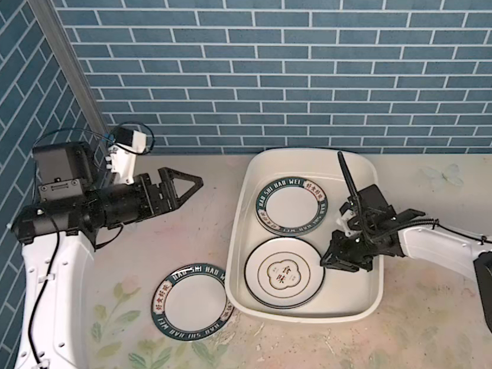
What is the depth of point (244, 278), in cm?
95.4
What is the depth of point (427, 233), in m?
0.669
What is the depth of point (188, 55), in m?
1.016
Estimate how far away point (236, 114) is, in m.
1.165
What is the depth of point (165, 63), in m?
1.046
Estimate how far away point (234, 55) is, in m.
1.034
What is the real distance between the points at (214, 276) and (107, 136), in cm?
43.9
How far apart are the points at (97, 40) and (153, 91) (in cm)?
17.1
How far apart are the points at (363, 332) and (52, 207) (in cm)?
63.8
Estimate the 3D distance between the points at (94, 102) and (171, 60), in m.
0.245
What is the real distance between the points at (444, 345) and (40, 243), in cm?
75.0
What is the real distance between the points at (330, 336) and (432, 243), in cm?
35.9
